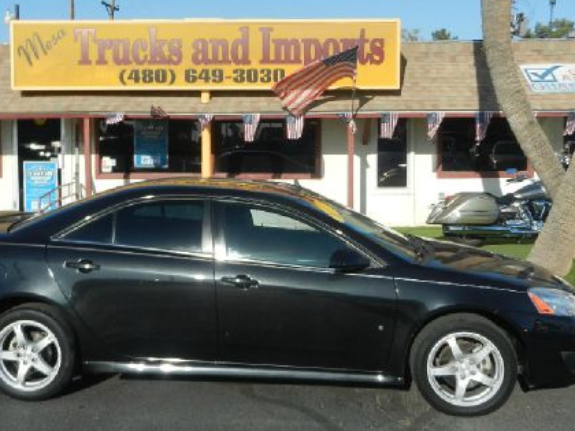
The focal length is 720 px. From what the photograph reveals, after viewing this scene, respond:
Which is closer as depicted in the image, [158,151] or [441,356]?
[441,356]

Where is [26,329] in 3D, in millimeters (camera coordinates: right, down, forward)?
(-1832, 797, 5046)

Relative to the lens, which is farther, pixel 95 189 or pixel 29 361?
pixel 95 189

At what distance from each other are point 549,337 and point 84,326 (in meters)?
3.11

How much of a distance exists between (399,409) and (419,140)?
32.8 feet

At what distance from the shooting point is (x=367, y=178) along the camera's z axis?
14463 millimetres

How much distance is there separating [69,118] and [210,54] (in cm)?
300

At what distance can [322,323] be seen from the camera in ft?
15.8

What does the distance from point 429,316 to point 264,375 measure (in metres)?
1.16

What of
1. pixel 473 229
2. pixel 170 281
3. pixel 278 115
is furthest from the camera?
pixel 278 115

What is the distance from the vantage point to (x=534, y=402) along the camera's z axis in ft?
17.2

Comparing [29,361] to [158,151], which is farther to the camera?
[158,151]

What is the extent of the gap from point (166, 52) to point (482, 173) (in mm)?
6692

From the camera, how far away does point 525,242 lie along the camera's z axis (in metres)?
11.5

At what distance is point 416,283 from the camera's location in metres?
4.85

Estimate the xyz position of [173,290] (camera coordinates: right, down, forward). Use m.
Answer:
(-0.77, 0.51, 4.89)

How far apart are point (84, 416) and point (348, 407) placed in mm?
1786

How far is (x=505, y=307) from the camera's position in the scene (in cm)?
484

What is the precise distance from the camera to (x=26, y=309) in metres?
4.98

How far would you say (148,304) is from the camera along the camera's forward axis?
16.1 ft

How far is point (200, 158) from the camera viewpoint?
14.6 meters

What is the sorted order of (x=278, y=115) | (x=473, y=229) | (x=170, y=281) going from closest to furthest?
(x=170, y=281), (x=473, y=229), (x=278, y=115)

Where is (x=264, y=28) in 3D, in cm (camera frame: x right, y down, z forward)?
(-44, -362, 1374)
